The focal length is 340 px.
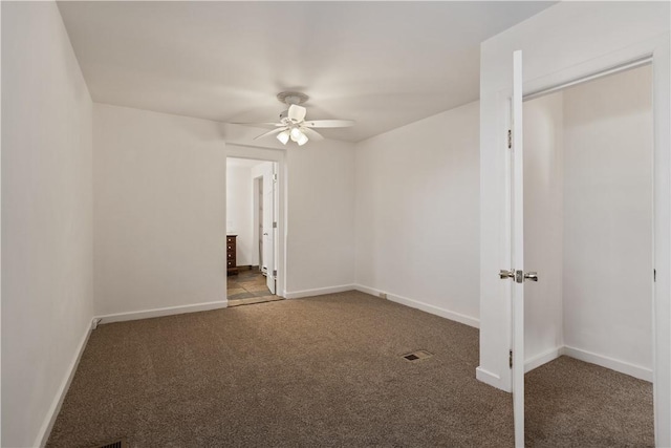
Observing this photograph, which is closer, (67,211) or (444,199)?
(67,211)

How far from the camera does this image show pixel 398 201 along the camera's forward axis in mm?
4859

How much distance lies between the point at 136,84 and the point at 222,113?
1.05 meters

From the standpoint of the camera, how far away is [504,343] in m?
2.37

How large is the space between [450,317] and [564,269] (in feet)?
4.56

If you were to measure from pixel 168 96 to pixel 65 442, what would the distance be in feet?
10.2

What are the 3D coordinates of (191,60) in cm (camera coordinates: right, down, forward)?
(-119, -135, 279)

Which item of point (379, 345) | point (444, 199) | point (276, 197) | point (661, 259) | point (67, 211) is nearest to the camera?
point (661, 259)

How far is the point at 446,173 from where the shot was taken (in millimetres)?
4125

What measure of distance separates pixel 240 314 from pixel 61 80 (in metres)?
2.97

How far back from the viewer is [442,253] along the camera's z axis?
4.17 m

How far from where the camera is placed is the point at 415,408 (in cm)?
215

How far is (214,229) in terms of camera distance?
4.54 metres

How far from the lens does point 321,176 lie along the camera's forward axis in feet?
17.7

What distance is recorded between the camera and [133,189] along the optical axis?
4.04m

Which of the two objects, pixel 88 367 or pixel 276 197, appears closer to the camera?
pixel 88 367

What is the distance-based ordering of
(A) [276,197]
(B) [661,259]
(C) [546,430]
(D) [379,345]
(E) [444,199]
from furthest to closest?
1. (A) [276,197]
2. (E) [444,199]
3. (D) [379,345]
4. (C) [546,430]
5. (B) [661,259]

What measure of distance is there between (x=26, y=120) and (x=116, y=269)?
2791 mm

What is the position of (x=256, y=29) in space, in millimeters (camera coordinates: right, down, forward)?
(-553, -1356, 2363)

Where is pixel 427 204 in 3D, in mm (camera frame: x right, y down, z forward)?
(1191, -259, 4391)

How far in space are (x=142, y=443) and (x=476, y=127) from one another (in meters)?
3.96

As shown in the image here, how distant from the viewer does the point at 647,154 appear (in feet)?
8.47
